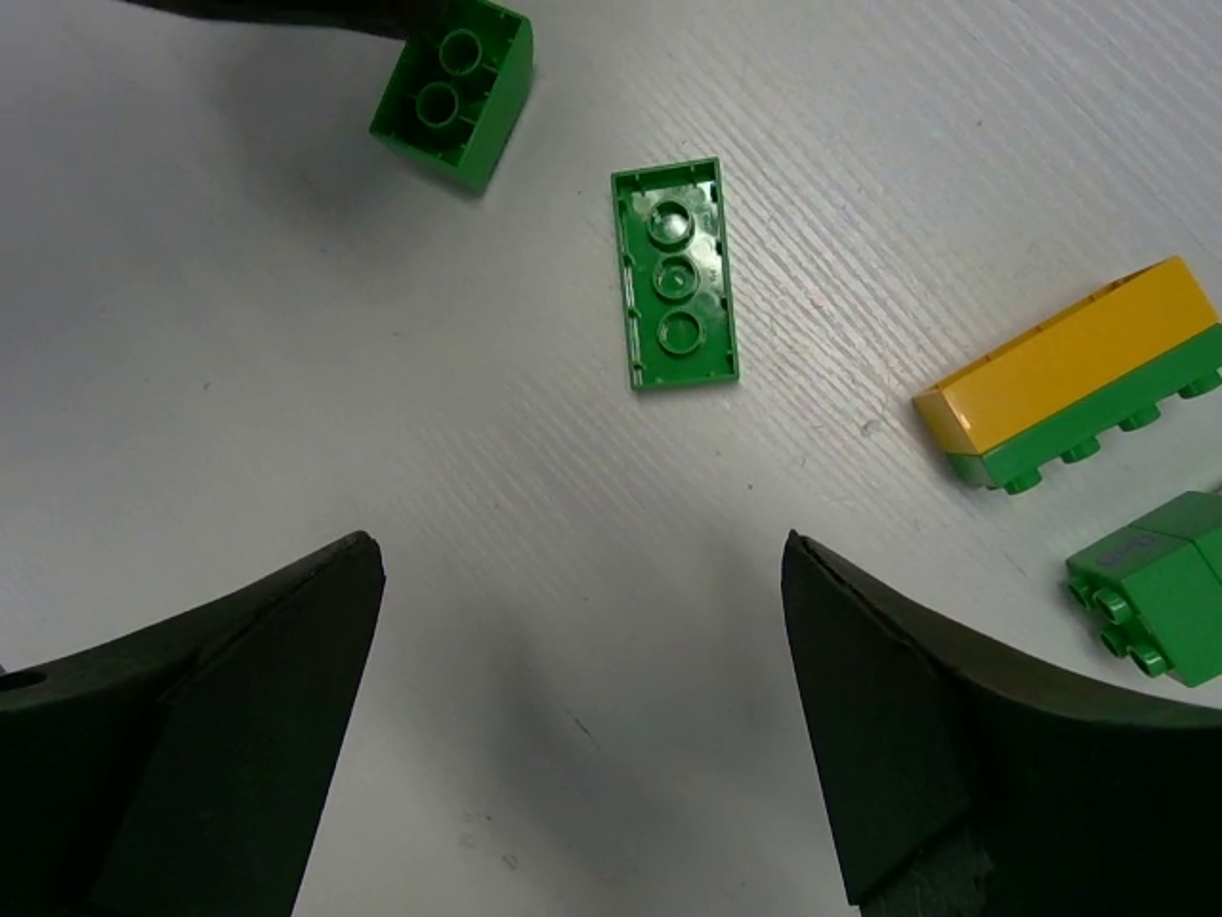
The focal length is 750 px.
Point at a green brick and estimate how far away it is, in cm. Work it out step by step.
Position in the image: (461, 81)
Opposite edges: (399, 59), (517, 112)
Size in the image = sqrt((517 - 399)^2 + (112 - 59)^2) = 129 px
Real size ≈ 3.7 cm
Distance from the camera = focal length * real size / size in the image = 750 * 3.7 / 129 = 21.5 cm
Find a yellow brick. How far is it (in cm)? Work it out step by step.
Position in the image: (1156, 306)
Opposite edges: (1044, 320), (1086, 396)
Size in the image = sqrt((1086 - 1044)^2 + (396 - 320)^2) = 87 px
Real size ≈ 2.2 cm
Distance from the camera = focal length * real size / size in the image = 750 * 2.2 / 87 = 19.0 cm
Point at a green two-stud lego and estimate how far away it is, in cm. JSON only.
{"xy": [1152, 577], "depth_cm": 18.3}
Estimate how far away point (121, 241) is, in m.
0.260
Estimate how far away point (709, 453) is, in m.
0.230
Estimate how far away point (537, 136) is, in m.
0.234
